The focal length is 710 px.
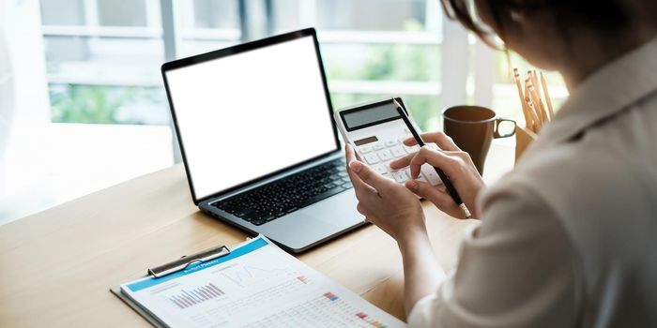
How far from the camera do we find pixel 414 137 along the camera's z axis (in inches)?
44.1

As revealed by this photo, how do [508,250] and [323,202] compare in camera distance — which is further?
[323,202]

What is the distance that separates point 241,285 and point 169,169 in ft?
1.75

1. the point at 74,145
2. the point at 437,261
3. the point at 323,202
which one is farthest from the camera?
the point at 74,145

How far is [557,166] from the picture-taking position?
0.57 metres

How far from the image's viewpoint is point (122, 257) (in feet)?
3.43

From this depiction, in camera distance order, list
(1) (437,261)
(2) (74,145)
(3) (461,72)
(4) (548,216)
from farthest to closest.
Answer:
(2) (74,145) > (3) (461,72) > (1) (437,261) > (4) (548,216)

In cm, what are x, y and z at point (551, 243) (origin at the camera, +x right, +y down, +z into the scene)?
(17, 6, 56)

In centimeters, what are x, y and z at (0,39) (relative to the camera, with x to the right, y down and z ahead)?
(-105, -40, 227)

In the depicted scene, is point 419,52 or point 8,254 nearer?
point 8,254

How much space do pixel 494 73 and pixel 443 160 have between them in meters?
1.22

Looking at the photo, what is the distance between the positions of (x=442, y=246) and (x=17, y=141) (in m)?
1.83

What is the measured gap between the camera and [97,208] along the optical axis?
122 cm

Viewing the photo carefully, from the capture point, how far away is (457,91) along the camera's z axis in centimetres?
224

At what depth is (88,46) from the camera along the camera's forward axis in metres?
3.00

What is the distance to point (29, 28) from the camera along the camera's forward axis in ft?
7.98

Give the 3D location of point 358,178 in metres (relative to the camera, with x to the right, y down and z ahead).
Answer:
(0.04, 0.02, 1.03)

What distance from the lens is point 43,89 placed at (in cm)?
252

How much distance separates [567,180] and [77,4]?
2704 millimetres

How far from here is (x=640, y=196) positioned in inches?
22.0

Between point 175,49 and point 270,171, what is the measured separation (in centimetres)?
146

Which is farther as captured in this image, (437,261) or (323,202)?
(323,202)

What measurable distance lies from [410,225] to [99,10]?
2.35 m
